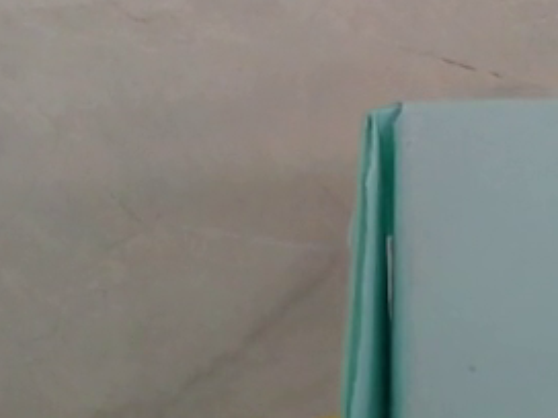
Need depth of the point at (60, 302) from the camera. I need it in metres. 0.178 m.
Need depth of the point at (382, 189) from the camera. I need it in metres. 0.073 m.
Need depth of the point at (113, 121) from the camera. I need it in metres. 0.210 m.
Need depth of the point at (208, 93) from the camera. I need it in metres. 0.216 m.
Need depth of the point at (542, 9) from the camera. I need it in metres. 0.240 m.
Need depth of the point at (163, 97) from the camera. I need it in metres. 0.215 m.
